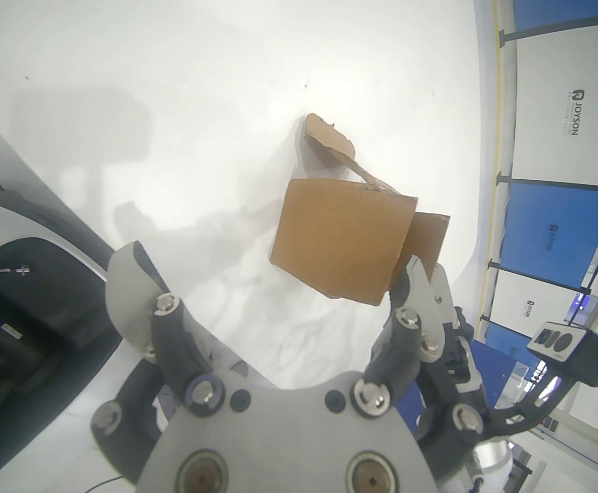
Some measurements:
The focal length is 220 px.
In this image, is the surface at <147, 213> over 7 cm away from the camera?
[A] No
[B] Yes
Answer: B
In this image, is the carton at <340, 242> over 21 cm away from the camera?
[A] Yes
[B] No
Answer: B
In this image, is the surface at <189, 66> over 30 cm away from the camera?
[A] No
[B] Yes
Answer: A
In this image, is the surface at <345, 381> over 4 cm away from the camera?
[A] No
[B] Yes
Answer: B
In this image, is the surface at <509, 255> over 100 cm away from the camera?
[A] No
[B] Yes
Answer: B
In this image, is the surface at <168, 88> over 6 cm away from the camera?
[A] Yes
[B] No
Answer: A
